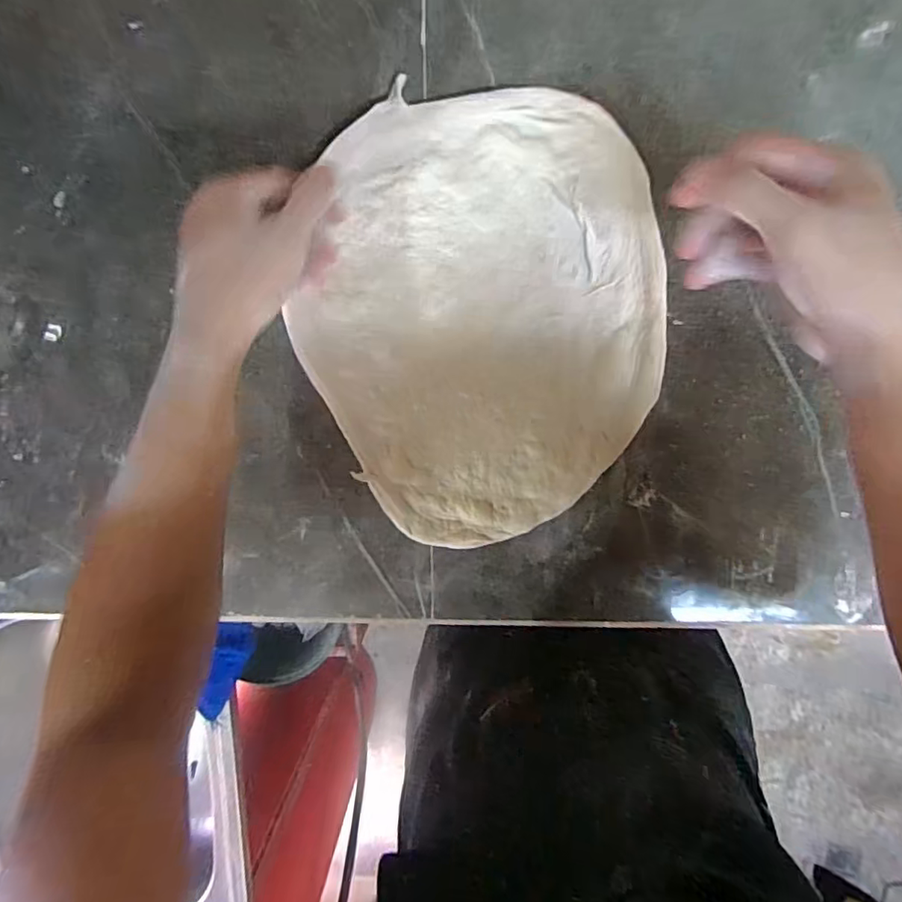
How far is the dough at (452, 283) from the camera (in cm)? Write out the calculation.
Edges: (473, 93), (473, 549)
Real size ≈ 36.5 cm
Size in the image = 549 − 93 = 456 px
Focal length ≈ 570 px
Distance = focal length × real size ÷ size in the image = 570 × 36.5 ÷ 456 = 45.6 cm
